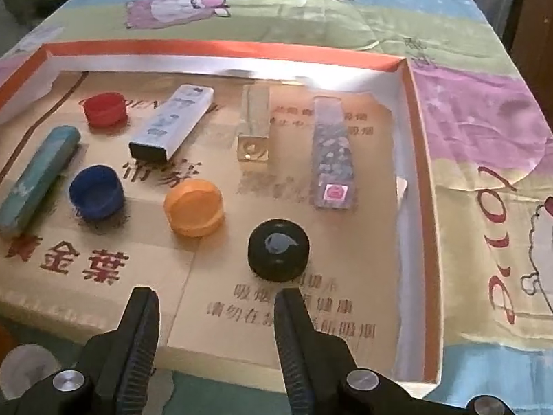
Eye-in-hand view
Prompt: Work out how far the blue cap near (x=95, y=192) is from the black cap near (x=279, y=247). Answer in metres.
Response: 0.105 m

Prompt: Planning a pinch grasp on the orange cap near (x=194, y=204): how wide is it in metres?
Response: 0.030 m

